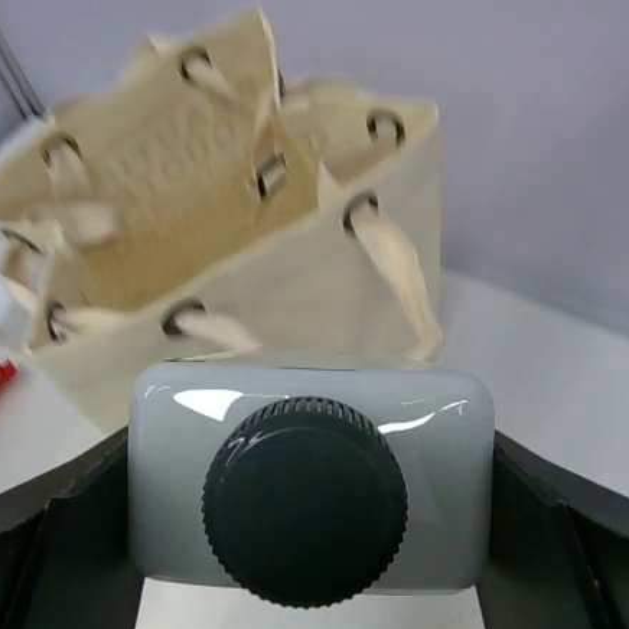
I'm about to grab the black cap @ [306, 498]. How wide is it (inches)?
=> 1.3 inches.
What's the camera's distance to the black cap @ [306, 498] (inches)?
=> 3.5 inches.
